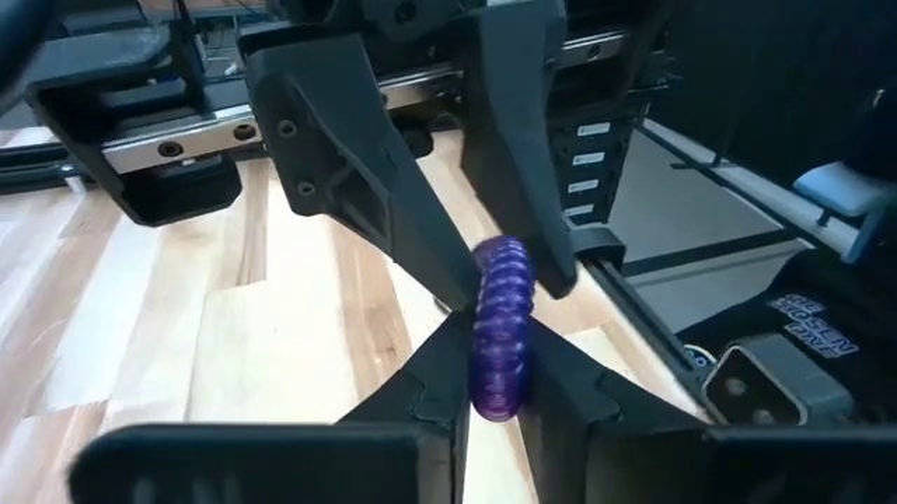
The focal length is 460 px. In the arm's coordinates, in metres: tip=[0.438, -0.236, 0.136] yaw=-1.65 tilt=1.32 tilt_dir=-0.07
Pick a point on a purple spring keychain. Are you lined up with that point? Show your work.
Purple spring keychain: pixel (499, 356)
Spot straight below the gripper: (493, 335)
Error right in the picture ≈ 0.000 m
Error up in the picture ≈ -0.021 m
Picture right, in the arm's axes = (cos(yaw), sin(yaw)) = (cos(-1.65), sin(-1.65)) = (-0.079, -0.997)
Picture up, in the arm's axes = (-sin(yaw), cos(yaw)) = (0.997, -0.079)
Move = error right × picture right + error up × picture up = 0.000 × (-0.079, -0.997) + (-0.021) × (0.997, -0.079) = (-0.021, 0.002) m
Target = tip + move = (0.438, -0.236) + (-0.021, 0.002) = (0.417, -0.234) m
Distance to move = √((-0.021)² + 0.002²) = 0.021 m
Lined up (within 0.02 m)? 0.021 ≥ 0.02, so no
